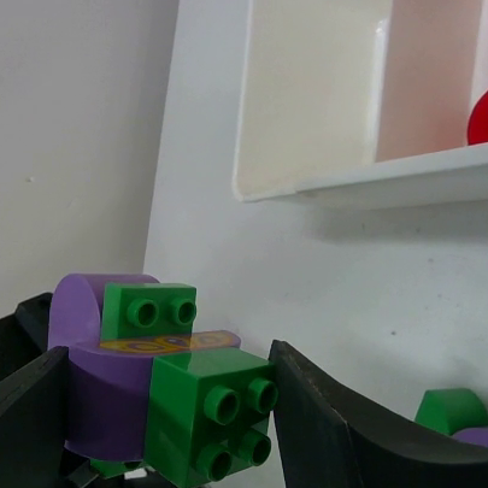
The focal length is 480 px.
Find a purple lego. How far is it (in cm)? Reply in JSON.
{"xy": [477, 435], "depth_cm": 20.4}
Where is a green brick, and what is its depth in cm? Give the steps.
Pixel: (447, 411)
Endpoints: (417, 414), (485, 409)
Apparent size = √((485 - 417)² + (414 - 409)²) = 68 px
Real size ≈ 3.1 cm
Depth = focal length × real size / apparent size = 480 × 3.1 / 68 = 21.9 cm
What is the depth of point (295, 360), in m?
0.122
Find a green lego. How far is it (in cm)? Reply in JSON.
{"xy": [212, 397], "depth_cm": 11.6}
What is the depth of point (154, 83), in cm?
71.5
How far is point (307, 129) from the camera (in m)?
0.297
